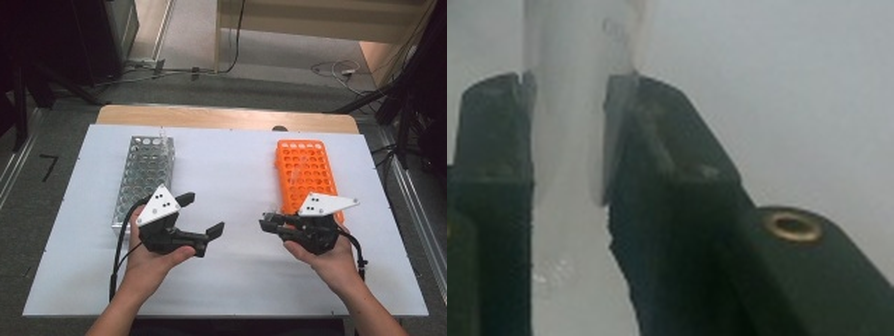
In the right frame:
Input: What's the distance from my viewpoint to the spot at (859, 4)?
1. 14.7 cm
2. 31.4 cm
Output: 2
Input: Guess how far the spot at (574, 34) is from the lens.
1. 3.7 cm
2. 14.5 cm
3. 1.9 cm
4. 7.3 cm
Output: 4
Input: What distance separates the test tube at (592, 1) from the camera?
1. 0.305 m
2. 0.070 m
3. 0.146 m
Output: 2
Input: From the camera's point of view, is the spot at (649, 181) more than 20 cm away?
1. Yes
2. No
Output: 2
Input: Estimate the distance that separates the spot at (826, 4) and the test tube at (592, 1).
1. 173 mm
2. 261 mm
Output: 2
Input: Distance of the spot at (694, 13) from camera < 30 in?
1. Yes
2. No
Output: 1
